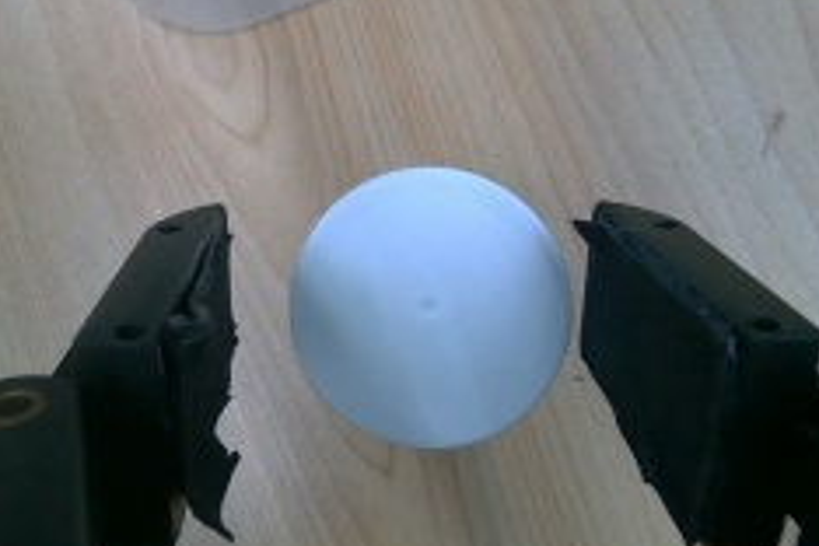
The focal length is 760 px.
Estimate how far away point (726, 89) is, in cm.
15.7
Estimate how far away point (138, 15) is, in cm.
16.9
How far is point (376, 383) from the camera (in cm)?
10.8
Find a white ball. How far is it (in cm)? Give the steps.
Position in the image: (432, 299)
Edge pixels: (430, 169), (430, 446)
Size in pixels = 446 − 169 = 277 px
Physical size ≈ 3.9 cm
Distance = focal length × physical size / size in pixels = 760 × 3.9 / 277 = 10.7 cm
